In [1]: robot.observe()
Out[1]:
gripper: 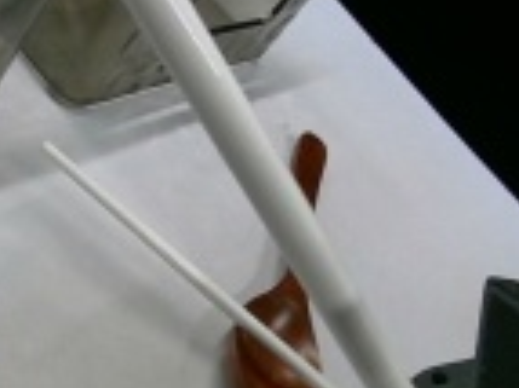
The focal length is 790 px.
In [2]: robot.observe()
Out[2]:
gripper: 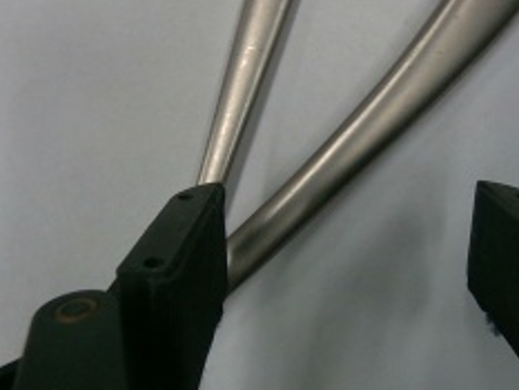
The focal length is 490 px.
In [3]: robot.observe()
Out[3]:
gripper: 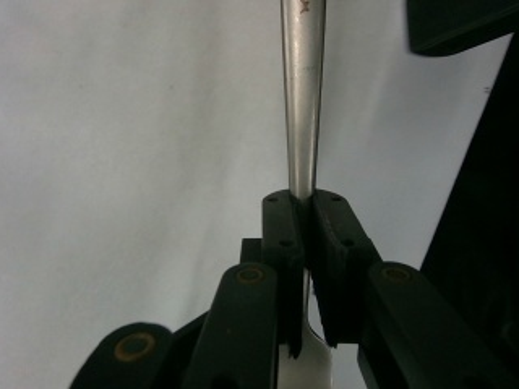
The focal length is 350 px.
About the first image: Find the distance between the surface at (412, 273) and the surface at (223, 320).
13.2 cm
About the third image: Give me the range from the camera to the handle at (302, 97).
8.4 cm
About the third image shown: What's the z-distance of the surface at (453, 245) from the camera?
22.8 cm
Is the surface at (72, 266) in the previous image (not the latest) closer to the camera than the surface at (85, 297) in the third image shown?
yep
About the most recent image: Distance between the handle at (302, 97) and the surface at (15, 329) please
17.1 cm
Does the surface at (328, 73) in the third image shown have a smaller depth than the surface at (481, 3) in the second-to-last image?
nope
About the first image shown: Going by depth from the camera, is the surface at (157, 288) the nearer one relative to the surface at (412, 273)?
yep
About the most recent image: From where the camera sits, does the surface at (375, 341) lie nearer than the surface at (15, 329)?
yep
